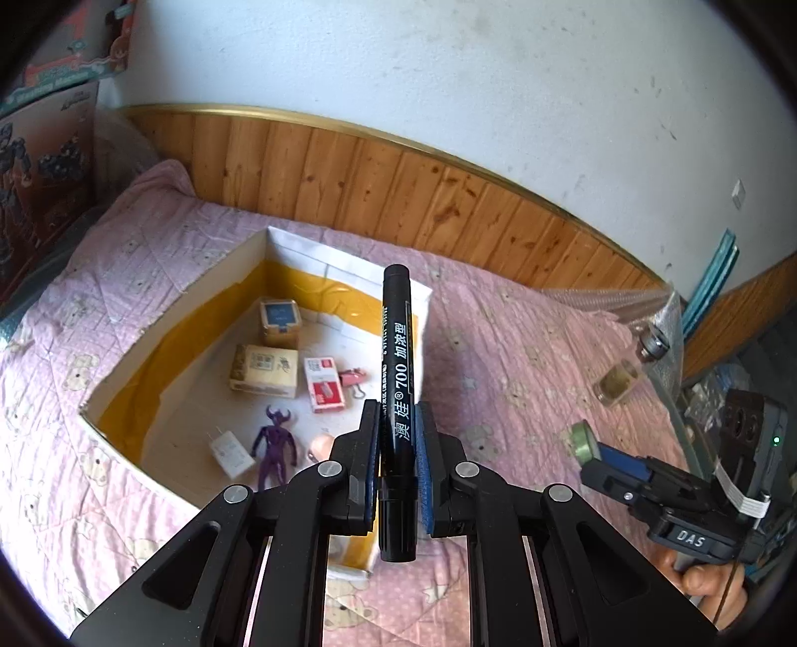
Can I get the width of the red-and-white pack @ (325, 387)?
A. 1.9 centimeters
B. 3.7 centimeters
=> B. 3.7 centimeters
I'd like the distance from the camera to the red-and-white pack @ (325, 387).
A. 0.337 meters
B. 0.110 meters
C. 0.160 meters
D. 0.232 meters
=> A. 0.337 meters
